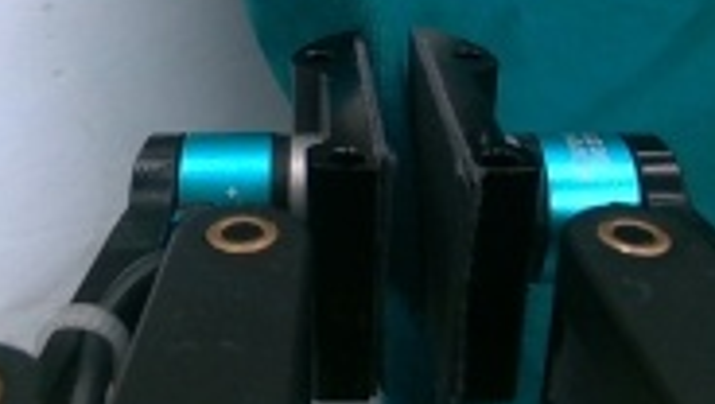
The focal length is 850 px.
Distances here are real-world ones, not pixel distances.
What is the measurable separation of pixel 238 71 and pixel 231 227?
11.0 centimetres

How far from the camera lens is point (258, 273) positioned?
7.0cm

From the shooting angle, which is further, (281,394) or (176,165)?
(176,165)

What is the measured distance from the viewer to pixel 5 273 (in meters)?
0.154

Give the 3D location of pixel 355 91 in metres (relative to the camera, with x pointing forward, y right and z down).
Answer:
(0.097, 0.000, -0.013)

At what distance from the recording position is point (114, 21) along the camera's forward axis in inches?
7.15

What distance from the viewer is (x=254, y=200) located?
88 millimetres

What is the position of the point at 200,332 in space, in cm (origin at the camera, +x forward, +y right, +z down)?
(6.4, -1.2, 1.0)

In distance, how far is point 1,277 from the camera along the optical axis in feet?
0.503

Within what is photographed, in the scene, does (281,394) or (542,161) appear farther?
(542,161)

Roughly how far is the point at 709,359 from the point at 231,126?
12.6cm

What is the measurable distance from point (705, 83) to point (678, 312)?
0.125m

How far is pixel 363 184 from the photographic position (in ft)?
0.279

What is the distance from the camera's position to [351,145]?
0.286ft

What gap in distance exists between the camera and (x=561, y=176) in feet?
0.287

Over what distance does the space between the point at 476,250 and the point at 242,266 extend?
0.086 feet

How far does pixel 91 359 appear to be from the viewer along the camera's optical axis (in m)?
0.068

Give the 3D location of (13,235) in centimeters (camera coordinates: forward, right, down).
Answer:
(15.7, -6.5, 0.6)

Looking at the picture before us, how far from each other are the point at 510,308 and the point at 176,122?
10.3cm

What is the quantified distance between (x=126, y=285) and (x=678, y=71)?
0.456 ft
